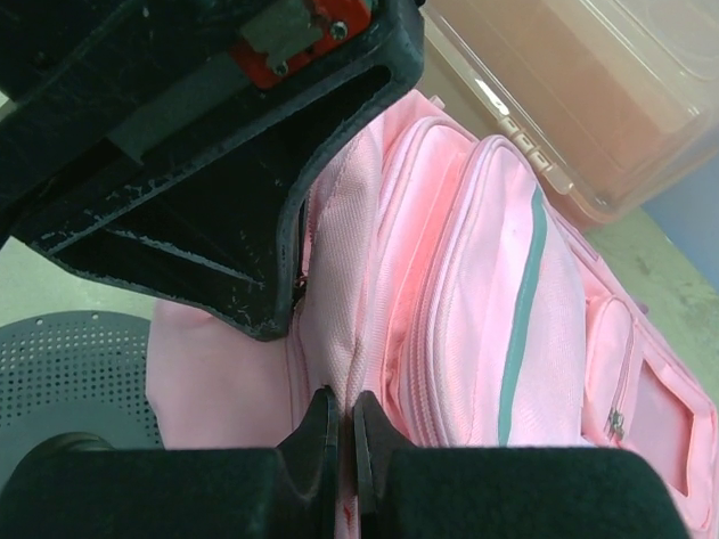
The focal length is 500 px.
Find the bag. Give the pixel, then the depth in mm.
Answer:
(481, 280), 194 mm

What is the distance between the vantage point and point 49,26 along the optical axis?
72mm

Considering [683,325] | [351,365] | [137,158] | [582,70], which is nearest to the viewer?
[137,158]

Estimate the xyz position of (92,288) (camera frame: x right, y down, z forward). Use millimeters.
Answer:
(-203, 15, 372)

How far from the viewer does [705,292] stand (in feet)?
1.857

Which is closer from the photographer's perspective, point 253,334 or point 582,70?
point 253,334

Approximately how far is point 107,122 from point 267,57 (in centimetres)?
2.7

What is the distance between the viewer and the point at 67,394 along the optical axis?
0.907 feet

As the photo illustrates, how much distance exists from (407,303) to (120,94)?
0.389 feet

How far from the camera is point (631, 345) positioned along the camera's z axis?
345 mm

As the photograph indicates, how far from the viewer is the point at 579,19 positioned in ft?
1.171

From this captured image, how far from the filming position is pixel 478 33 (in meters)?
0.421

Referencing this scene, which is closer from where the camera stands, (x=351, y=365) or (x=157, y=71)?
(x=157, y=71)

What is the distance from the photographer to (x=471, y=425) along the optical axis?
0.162 m

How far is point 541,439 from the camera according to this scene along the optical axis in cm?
20.2

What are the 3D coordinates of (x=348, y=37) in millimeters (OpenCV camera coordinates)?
(-2, -31, 67)

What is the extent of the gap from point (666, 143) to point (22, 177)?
38.6 centimetres

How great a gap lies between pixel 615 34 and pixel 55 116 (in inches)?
15.03
